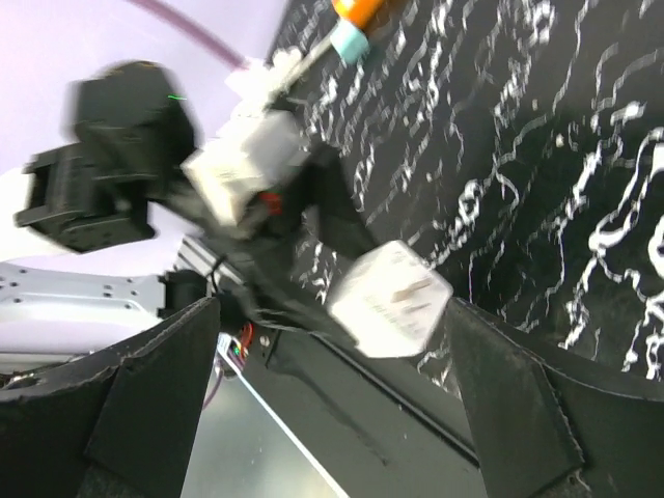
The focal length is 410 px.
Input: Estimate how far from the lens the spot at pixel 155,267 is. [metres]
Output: Somewhere near 0.858 metres.
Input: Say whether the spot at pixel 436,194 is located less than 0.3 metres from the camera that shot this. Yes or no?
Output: No
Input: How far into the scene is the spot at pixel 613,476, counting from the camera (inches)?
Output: Maybe 2.5 inches.
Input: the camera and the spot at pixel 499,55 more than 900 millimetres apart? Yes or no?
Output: No
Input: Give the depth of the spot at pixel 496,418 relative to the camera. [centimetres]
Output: Looks like 10.2 centimetres.
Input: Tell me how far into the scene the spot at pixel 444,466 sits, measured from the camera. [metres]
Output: I'd estimate 0.377 metres.
